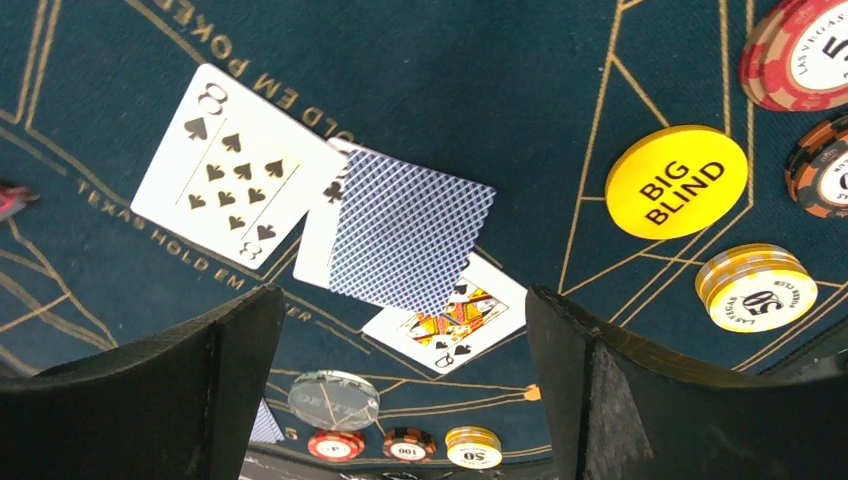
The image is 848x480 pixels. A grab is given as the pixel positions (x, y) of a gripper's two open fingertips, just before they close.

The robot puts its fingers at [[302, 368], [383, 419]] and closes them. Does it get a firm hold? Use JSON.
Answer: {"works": true}

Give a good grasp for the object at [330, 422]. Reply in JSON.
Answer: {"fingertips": [[276, 386], [393, 414]]}

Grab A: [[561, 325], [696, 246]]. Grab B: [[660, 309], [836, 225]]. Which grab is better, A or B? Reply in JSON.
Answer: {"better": "B", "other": "misses"}

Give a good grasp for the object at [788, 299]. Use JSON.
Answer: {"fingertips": [[678, 309], [828, 249]]}

